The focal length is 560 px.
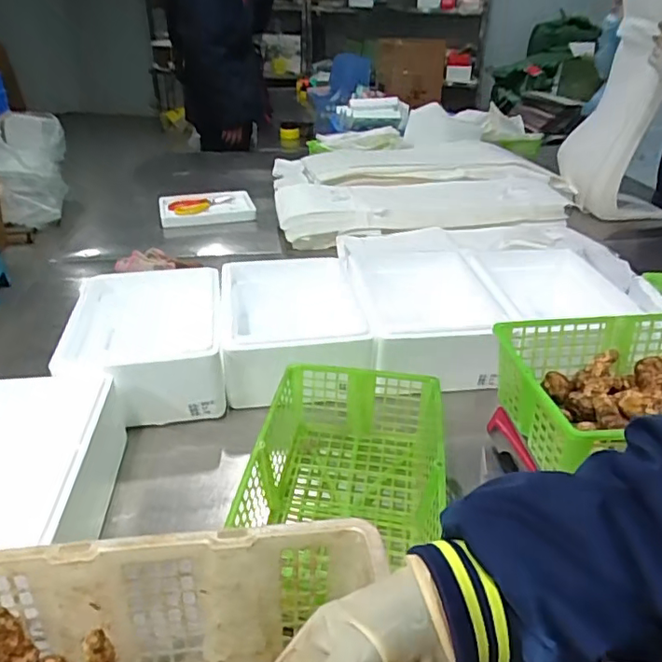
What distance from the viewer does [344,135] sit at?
176.1 centimetres

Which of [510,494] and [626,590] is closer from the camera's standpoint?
[626,590]

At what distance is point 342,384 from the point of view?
79.1 cm

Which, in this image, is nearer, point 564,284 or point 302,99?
point 564,284

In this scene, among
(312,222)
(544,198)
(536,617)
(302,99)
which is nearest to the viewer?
(536,617)

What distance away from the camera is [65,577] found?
423 mm

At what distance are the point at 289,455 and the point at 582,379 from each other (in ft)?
1.298

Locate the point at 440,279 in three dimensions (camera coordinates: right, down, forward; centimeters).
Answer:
(21.0, -9.9, 106.4)

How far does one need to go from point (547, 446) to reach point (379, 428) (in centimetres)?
27.7

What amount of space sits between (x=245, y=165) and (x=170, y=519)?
141.7 cm

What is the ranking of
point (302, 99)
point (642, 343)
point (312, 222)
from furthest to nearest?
point (302, 99)
point (312, 222)
point (642, 343)

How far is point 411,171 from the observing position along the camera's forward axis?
1.504m

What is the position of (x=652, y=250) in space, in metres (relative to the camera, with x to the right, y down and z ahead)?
(0.818, -0.205, 1.414)

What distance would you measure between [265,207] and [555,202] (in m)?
0.761

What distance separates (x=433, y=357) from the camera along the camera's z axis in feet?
2.843

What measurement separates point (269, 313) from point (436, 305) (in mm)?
323

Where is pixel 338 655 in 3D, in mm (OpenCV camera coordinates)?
(4, 163, 278)

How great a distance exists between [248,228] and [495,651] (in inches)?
49.94

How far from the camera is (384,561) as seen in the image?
0.434 m

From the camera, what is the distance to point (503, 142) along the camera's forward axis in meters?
1.775

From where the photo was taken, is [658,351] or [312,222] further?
[312,222]

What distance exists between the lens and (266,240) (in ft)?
4.577

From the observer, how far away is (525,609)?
289 mm
